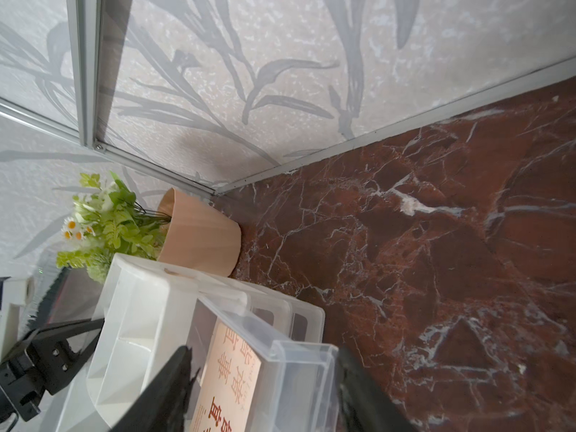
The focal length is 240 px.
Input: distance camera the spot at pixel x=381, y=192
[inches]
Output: 13.9 inches
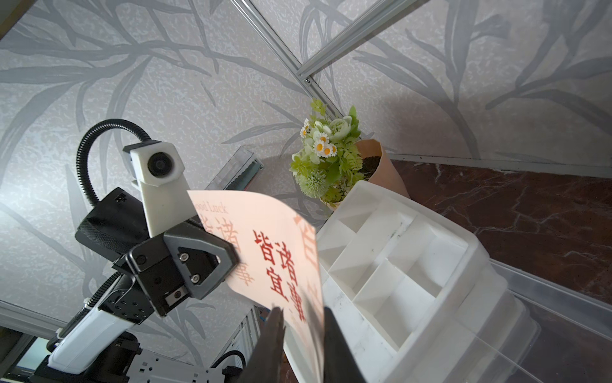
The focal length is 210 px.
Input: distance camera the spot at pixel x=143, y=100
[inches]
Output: 23.8 inches
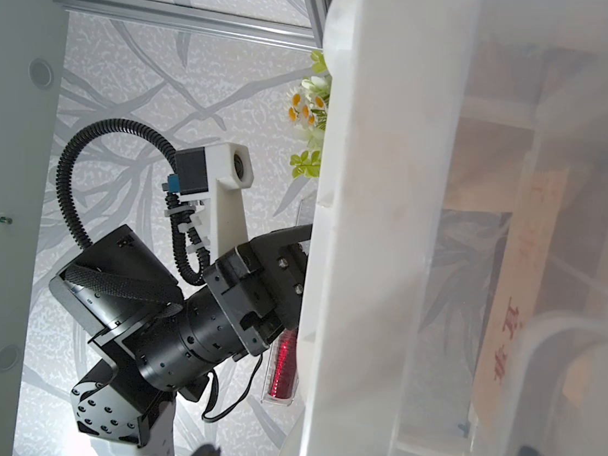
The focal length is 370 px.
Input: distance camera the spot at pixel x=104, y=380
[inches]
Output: 12.6 inches
